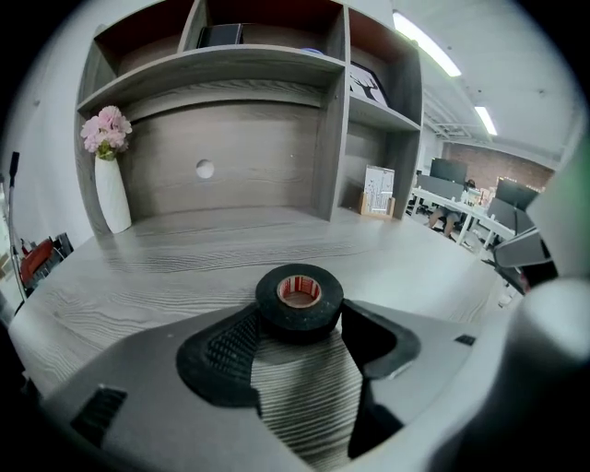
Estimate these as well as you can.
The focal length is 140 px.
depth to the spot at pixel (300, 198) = 408 millimeters.
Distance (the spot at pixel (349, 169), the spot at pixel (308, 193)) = 157 millimeters.
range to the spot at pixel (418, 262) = 186 millimeters.
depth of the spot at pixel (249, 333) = 66 millimeters.
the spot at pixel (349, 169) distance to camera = 399 millimeters.
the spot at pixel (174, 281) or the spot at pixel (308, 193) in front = The spot at pixel (174, 281).
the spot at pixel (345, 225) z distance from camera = 299 millimeters.
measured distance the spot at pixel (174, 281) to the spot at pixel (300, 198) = 360 millimeters.
